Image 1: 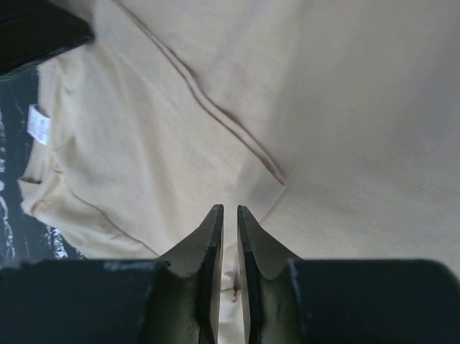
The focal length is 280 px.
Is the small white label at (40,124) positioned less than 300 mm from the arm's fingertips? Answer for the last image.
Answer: Yes.
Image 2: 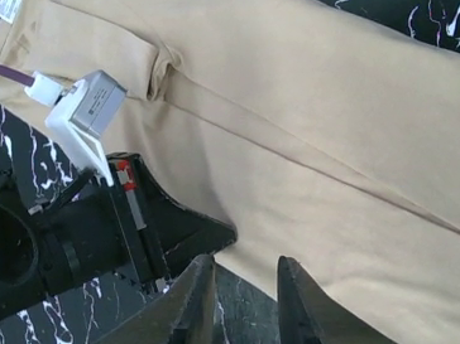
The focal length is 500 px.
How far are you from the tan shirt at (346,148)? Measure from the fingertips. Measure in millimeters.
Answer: ~250 mm.
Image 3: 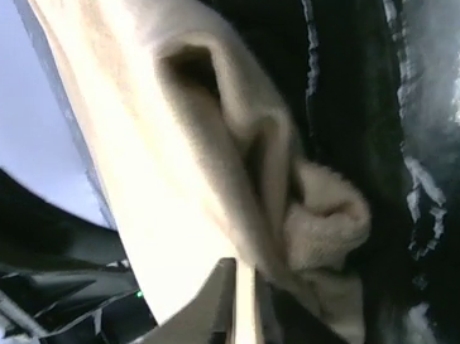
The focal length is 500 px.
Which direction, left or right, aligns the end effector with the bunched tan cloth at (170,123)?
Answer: Left.
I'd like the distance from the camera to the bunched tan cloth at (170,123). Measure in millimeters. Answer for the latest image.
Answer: ~128 mm.
